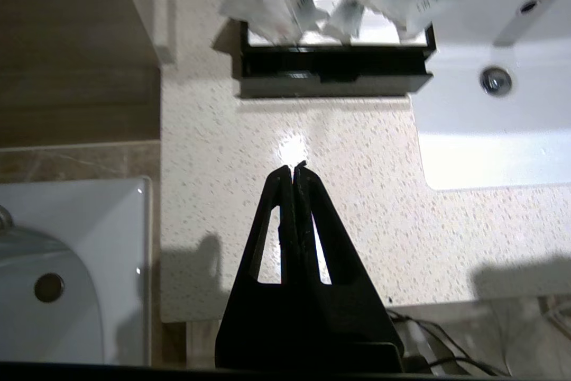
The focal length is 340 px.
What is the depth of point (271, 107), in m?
0.427
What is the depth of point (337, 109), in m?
0.429
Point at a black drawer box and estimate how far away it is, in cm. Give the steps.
Location: (313, 70)
Opposite edges: (241, 60), (425, 60)
Apparent span = 425 − 241 = 184 px
True span ≈ 21.1 cm
Depth = focal length × true span ÷ apparent span = 340 × 21.1 ÷ 184 = 39.0 cm
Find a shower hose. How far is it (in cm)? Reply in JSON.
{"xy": [3, 226], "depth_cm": 60.4}
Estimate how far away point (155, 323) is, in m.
0.599
